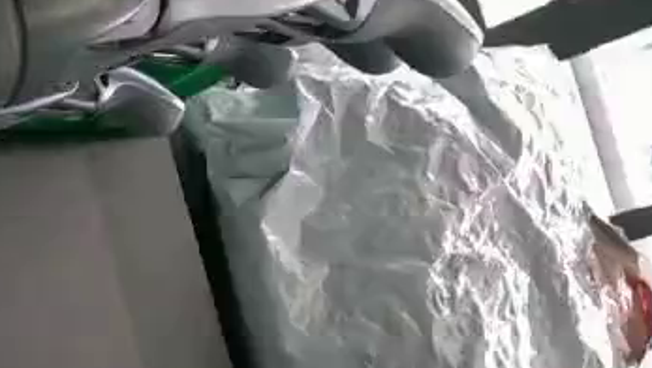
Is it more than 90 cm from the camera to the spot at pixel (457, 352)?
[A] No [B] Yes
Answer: A
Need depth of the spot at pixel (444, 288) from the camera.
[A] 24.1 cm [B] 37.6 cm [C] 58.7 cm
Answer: B
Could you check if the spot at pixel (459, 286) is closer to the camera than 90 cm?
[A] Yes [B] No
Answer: A
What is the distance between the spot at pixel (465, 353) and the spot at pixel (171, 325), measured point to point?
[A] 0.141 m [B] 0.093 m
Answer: A
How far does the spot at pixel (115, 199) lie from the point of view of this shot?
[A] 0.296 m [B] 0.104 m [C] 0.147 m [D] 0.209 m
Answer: A
